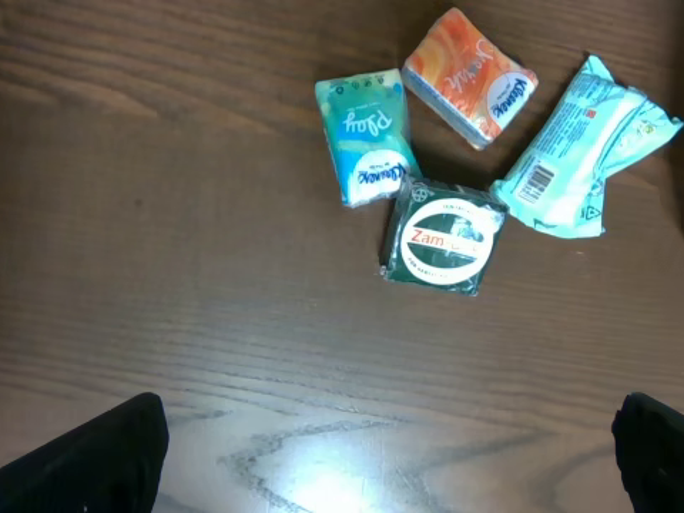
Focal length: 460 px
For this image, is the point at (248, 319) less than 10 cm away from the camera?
no
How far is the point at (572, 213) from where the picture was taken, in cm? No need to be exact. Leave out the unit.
28
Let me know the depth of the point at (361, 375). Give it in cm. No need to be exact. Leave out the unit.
31
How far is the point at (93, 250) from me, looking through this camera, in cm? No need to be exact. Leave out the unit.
30
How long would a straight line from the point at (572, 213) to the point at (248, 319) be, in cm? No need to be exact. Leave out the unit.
22
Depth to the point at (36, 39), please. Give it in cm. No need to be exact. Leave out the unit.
30
